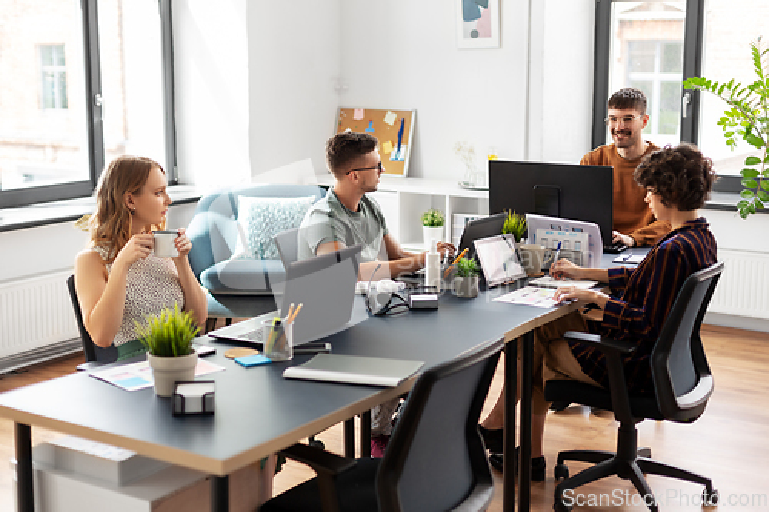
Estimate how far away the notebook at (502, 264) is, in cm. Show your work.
Edge pixels: (492, 236), (507, 283)
True span ≈ 17.5 cm
Span in pixels = √((507 - 492)² + (283 - 236)²) = 49 px
Focal length ≈ 830 px
Depth = focal length · true span / span in pixels = 830 · 17.5 / 49 = 296.4 cm
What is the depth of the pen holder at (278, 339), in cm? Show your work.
Edge pixels: (277, 317), (277, 361)
True span ≈ 11.1 cm
Span in pixels = 361 - 317 = 44 px
Depth = focal length · true span / span in pixels = 830 · 11.1 / 44 = 209.4 cm
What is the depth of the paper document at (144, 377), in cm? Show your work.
Edge pixels: (102, 381), (218, 365)
True span ≈ 28.0 cm
Span in pixels = √((218 - 102)² + (381 - 365)²) = 117 px
Depth = focal length · true span / span in pixels = 830 · 28.0 / 117 = 198.6 cm
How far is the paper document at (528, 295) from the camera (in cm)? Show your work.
Edge pixels: (493, 298), (556, 305)
True span ≈ 21.0 cm
Span in pixels = √((556 - 493)² + (305 - 298)²) = 63 px
Depth = focal length · true span / span in pixels = 830 · 21.0 / 63 = 276.7 cm
